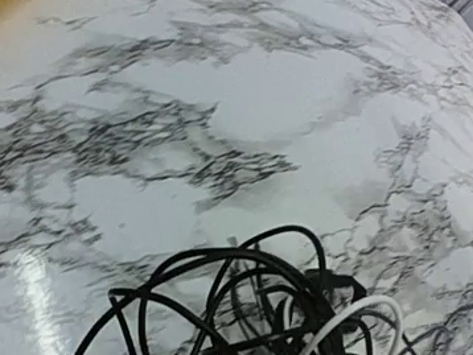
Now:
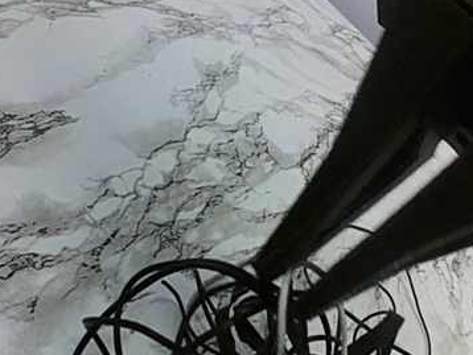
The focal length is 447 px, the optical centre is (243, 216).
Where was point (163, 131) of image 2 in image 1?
[369, 193]
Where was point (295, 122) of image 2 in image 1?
[471, 197]
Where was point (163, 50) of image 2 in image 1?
[367, 104]
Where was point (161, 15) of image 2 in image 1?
[364, 63]
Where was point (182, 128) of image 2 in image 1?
[384, 192]
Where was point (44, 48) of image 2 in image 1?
[264, 82]
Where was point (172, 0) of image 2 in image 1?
[371, 48]
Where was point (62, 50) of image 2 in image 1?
[280, 88]
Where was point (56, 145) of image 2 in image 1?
[278, 193]
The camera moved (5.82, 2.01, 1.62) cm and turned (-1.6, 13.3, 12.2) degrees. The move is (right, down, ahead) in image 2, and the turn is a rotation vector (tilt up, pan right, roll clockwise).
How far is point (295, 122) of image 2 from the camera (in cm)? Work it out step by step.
Match in image 1: (471, 197)
Lens distortion: too large to triangulate
Depth by eye ≈ 35.9 cm
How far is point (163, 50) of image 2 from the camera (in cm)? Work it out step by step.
Match in image 1: (367, 104)
Lens distortion: too large to triangulate
Depth by eye ≈ 31.9 cm
